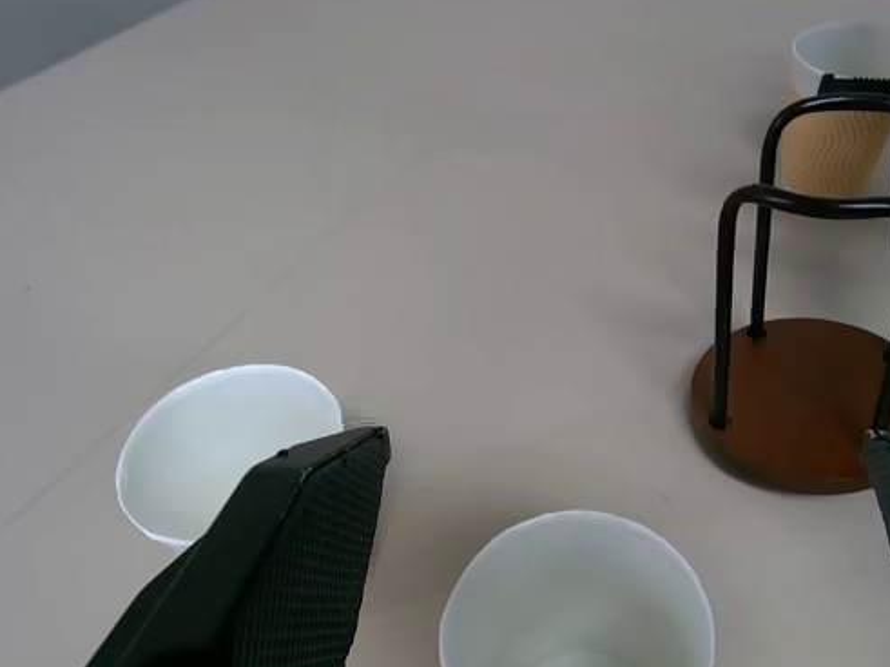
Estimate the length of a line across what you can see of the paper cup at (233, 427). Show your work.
Actual size ≈ 7.3 cm
Endpoints: (123, 511), (304, 374)
Size in the image = sqrt((304 - 123)^2 + (511 - 374)^2) = 227 px
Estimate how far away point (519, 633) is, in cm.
23.7
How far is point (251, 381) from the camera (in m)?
0.266
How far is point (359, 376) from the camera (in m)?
0.367
